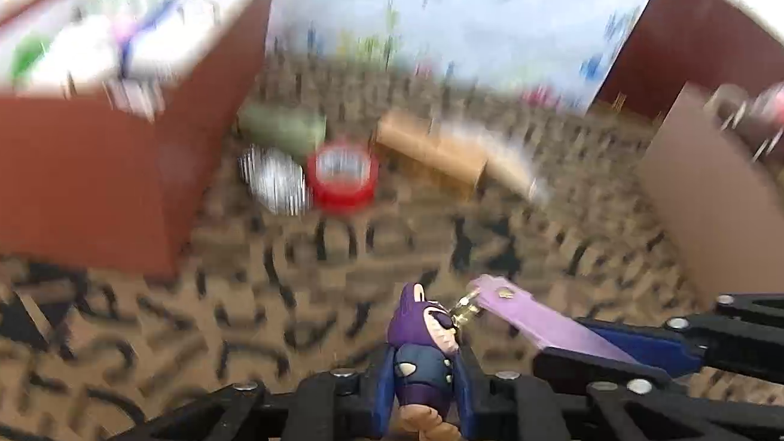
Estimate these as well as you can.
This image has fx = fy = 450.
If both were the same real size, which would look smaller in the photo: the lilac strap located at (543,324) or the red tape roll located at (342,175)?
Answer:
The red tape roll
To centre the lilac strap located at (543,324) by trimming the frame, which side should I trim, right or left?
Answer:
Left
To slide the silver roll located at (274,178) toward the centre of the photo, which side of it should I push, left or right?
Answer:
Left
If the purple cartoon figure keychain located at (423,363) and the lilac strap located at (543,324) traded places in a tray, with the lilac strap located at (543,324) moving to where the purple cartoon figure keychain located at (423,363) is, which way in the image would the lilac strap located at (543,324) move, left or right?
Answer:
Left
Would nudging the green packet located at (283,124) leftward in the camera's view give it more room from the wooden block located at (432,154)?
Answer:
Yes
